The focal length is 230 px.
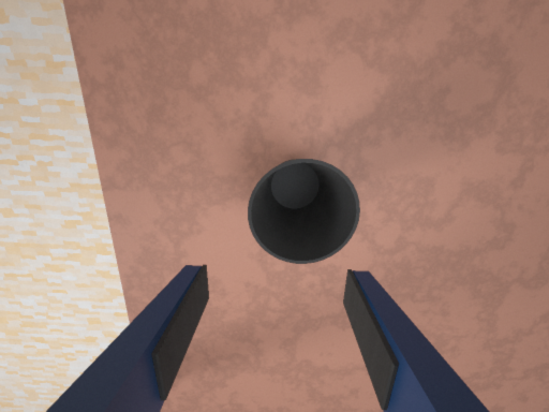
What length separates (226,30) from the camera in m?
0.232

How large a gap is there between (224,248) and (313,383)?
293 mm

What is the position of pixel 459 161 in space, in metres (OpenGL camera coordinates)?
(0.217, 0.052, -0.271)

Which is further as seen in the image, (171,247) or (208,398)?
(208,398)

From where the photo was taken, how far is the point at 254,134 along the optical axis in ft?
0.867

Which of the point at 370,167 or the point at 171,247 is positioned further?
the point at 171,247

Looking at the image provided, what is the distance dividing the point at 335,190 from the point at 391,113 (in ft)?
0.381

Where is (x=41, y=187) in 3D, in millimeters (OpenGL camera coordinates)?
(-992, 80, -981)

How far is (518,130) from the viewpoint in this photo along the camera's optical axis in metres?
0.259

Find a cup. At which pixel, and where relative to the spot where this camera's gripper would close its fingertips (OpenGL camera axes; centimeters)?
(303, 210), offset (3.5, 2.9, -17.7)

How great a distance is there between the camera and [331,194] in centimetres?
23.7

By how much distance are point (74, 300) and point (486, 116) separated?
65.30 inches

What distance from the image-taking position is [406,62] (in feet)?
0.784

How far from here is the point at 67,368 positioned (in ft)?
4.372

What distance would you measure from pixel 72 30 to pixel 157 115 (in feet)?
0.357

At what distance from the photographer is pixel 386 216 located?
294mm

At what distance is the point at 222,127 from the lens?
0.262 meters
